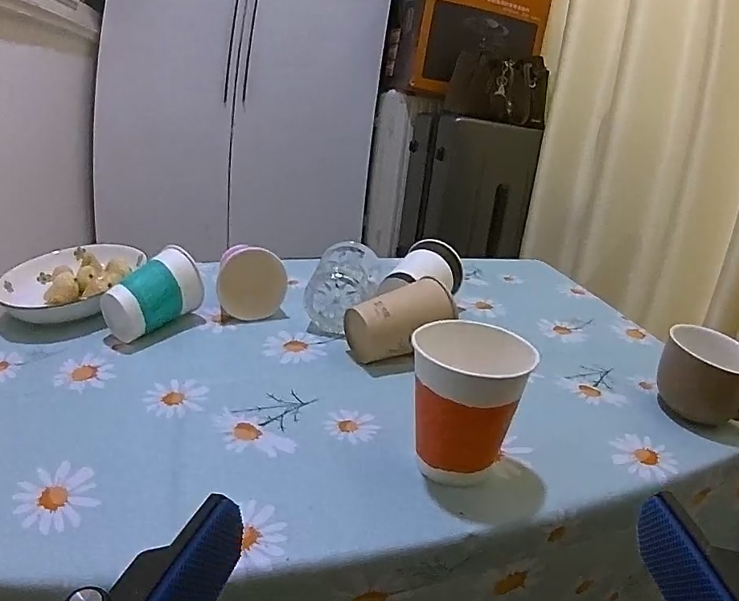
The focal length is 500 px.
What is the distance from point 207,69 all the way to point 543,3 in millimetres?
1123

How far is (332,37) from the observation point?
156.1 centimetres

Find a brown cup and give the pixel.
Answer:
(401, 320)

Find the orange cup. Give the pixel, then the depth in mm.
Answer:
(470,399), 271 mm

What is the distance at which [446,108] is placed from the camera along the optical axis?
56.77 inches

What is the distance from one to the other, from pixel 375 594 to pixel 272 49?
1674mm

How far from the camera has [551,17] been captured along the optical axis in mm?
1370

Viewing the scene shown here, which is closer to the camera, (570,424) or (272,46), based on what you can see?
(570,424)

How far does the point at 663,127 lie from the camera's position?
41.93 inches

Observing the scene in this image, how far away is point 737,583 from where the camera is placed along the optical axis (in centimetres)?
5.8

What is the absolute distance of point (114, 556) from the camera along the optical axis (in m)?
0.225

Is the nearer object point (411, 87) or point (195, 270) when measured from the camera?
point (195, 270)

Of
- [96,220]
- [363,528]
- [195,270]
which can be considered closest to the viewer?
[363,528]

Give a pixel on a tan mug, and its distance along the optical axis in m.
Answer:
(708, 375), 0.351 m

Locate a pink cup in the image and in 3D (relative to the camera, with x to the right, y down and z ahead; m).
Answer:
[251, 283], at (-0.121, -0.019, 0.500)

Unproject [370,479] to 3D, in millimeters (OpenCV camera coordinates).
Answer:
(-1, 115, 308)

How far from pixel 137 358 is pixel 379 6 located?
5.204 feet

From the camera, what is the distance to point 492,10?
4.482 feet

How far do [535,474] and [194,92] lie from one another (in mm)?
1626

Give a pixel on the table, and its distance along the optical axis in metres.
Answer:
[63, 547], 0.223 metres

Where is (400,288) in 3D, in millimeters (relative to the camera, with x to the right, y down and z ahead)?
(29, -11, 461)

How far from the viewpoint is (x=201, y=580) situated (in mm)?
87

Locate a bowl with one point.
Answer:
(31, 303)
